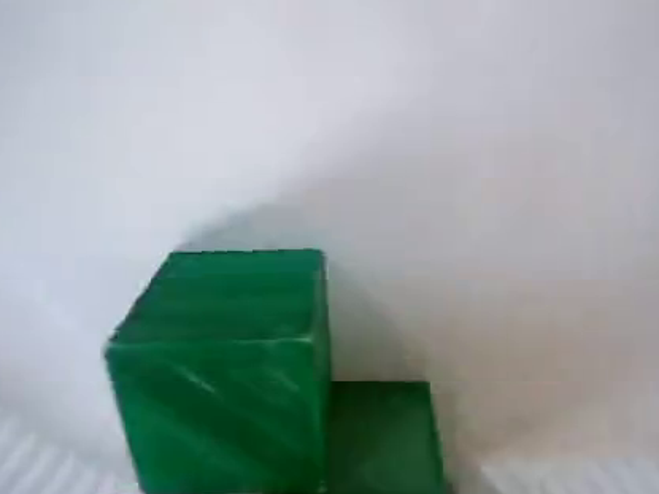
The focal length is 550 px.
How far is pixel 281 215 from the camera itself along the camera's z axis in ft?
0.317

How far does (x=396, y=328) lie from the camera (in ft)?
0.348

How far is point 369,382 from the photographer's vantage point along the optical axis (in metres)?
0.111

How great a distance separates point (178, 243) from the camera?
0.098 meters

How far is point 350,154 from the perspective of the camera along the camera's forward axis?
0.093 m
